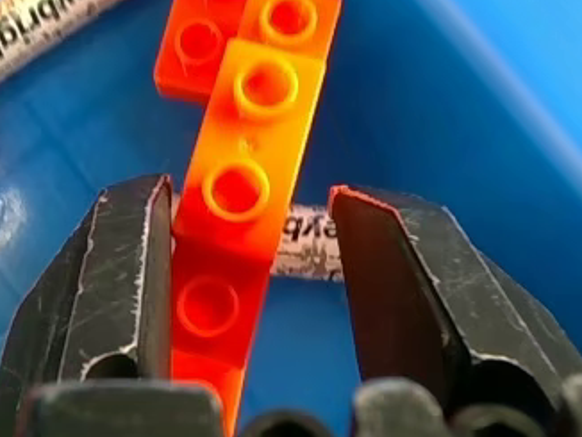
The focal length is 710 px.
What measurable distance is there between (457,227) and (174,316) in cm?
4.2

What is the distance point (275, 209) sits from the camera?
102 mm

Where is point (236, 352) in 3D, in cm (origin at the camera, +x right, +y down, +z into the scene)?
(-0.8, 2.0, 10.4)

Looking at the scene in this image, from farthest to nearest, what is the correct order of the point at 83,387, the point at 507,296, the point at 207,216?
the point at 207,216 > the point at 507,296 > the point at 83,387

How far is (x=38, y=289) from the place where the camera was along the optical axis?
0.241 ft

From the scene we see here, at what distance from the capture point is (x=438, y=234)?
3.34 inches

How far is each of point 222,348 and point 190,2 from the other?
67mm

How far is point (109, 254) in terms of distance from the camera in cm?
7.5

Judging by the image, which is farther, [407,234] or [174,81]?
[174,81]

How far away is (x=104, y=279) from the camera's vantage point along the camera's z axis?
0.071 meters

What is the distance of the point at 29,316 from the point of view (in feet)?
0.229

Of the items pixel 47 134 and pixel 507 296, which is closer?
pixel 507 296

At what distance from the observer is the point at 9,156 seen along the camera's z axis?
13.9 cm

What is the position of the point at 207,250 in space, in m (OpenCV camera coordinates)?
(-0.012, 0.005, 0.102)

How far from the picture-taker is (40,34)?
132mm

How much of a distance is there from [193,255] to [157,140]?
4.6 cm

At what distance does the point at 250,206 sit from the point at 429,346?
0.039m

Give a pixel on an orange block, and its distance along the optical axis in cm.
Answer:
[240, 161], 10.0 cm

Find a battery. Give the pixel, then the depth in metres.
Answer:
(306,243), 0.134 metres
